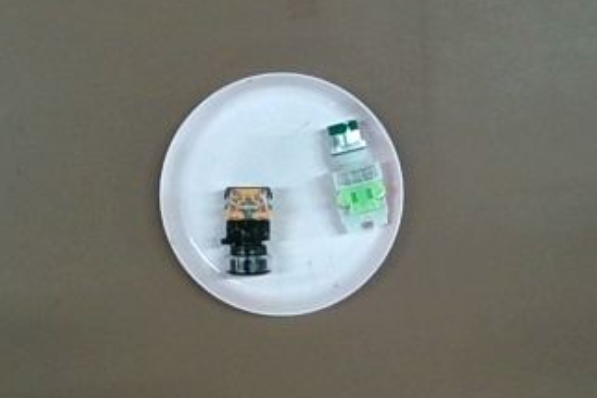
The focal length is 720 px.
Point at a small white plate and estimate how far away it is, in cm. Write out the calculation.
Pixel: (258, 132)
Edges: (281, 73), (281, 315)
Apparent size = 315 - 73 = 242 px
True size ≈ 18.7 cm
Depth = focal length × true size / apparent size = 720 × 18.7 / 242 = 55.6 cm
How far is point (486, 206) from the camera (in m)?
0.567
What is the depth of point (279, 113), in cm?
55.2
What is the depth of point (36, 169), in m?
0.550
